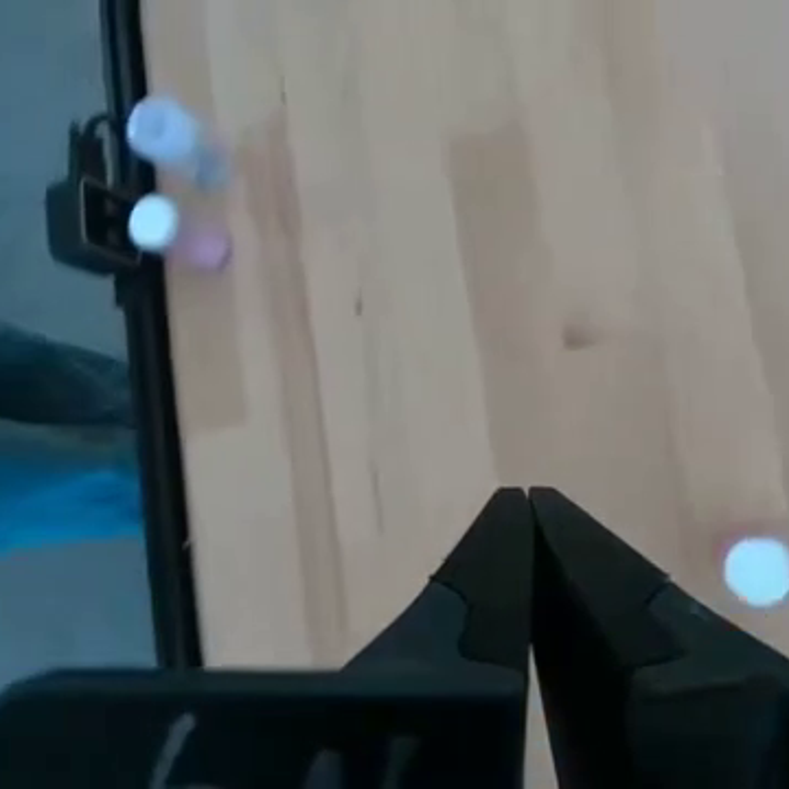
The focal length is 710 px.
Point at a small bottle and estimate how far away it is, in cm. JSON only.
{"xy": [757, 573], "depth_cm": 28.9}
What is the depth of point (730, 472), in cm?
35.4
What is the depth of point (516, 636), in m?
0.062
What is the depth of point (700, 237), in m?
0.367
